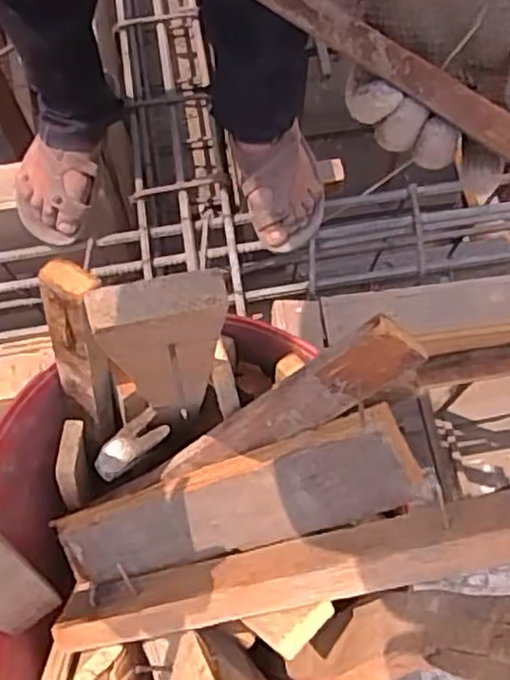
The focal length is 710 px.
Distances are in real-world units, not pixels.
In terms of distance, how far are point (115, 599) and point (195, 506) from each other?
82mm

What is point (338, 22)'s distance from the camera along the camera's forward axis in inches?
15.07

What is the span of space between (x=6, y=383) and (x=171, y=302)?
66.7 cm

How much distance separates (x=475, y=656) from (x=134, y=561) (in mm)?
266

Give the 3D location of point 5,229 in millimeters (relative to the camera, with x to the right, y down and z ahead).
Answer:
(-359, -158, 999)

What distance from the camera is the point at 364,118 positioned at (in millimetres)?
407

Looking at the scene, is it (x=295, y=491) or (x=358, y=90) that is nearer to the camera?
(x=358, y=90)

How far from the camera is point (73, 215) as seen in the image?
3.064ft

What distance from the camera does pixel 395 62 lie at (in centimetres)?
38.1

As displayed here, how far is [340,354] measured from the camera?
1.377 ft

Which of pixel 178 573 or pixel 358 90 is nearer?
pixel 358 90

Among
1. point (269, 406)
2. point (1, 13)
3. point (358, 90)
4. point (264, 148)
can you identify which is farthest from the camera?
point (264, 148)

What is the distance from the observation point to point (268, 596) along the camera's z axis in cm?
44.0

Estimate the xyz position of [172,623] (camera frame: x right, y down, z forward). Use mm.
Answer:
(-53, 178, 461)

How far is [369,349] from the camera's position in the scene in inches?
16.30

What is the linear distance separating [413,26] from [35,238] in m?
0.70

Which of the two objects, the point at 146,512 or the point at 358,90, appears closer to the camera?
the point at 358,90

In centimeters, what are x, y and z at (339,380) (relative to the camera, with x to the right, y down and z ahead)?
(5.1, 2.4, 43.2)

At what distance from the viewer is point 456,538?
0.40 meters

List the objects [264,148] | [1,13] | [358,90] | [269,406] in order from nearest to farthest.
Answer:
[358,90] < [269,406] < [1,13] < [264,148]

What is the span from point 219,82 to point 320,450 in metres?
0.58

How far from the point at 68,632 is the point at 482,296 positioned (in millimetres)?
652
